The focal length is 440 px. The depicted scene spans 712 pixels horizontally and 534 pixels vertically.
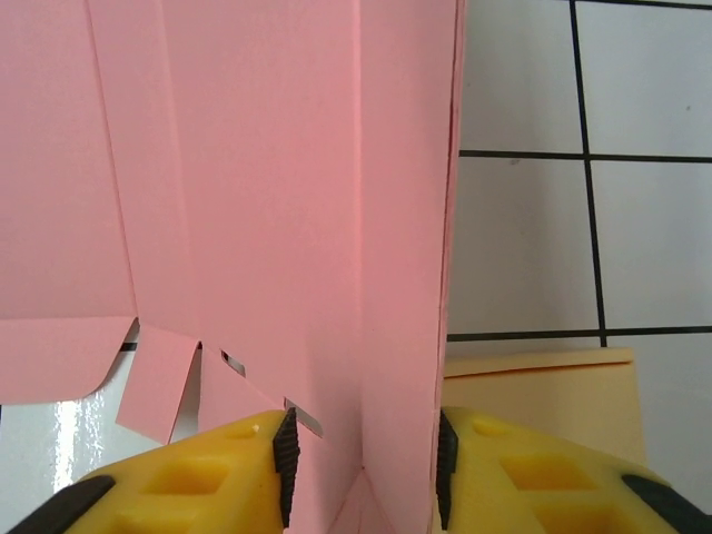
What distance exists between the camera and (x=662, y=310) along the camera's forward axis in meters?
0.24

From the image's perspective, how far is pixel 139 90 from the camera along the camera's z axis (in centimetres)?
15.5

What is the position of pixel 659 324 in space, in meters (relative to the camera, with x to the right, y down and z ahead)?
(0.169, 0.029, 0.242)

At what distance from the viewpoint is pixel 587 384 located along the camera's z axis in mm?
190

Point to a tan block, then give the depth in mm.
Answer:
(545, 389), 187 mm

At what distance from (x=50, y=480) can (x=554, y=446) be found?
0.724 ft

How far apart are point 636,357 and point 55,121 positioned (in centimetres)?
30.3

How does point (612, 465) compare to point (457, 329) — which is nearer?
point (612, 465)

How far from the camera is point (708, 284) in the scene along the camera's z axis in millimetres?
249

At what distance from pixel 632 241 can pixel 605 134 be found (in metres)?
0.06

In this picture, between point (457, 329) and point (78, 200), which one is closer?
point (78, 200)

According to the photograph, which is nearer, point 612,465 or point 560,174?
point 612,465

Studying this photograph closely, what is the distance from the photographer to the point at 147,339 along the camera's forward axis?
20.1 centimetres

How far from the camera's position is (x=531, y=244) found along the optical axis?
239 mm

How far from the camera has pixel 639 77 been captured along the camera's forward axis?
0.26m

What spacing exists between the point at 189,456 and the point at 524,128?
9.51 inches

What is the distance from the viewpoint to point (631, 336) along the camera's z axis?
0.786 feet

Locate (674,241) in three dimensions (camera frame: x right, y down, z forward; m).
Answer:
(0.183, -0.017, 0.250)
